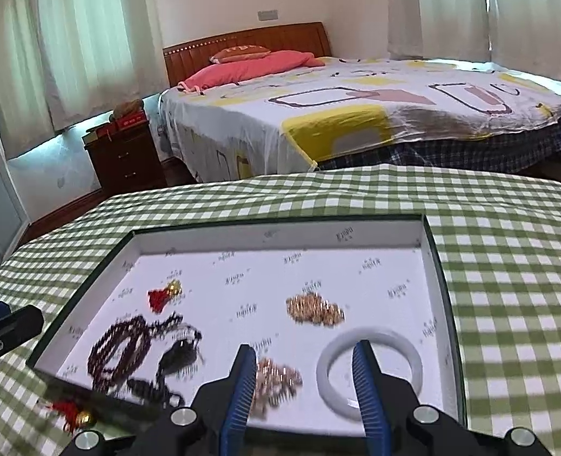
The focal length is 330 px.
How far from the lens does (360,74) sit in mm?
1223

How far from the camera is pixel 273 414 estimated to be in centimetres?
18.4

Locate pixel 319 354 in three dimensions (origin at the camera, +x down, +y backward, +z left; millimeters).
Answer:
(89, -220, -27)

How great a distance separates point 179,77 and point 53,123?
1002mm

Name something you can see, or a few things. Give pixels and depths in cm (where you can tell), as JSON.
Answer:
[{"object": "red tassel charm", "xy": [164, 295], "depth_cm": 30.0}, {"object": "dark red bead bracelet", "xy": [118, 352]}, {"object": "white bangle", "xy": [339, 368]}, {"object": "shallow white tray", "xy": [281, 230], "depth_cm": 33.4}]

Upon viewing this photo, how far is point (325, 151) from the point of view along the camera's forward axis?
0.58 metres

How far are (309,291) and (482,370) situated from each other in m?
0.15

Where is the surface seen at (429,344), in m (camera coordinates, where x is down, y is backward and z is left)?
(0.080, -0.205, -0.105)

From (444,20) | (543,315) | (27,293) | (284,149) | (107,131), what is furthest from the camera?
(107,131)

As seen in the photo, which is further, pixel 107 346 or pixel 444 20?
pixel 444 20

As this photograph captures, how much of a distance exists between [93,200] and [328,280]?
2560 mm

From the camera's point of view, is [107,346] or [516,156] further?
[516,156]

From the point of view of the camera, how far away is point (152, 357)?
0.24 metres

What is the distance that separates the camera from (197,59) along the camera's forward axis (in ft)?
7.44

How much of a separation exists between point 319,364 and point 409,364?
0.201ft

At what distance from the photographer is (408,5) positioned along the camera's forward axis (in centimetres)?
160.5

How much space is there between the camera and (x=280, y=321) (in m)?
0.26

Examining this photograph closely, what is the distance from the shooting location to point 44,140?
1887mm
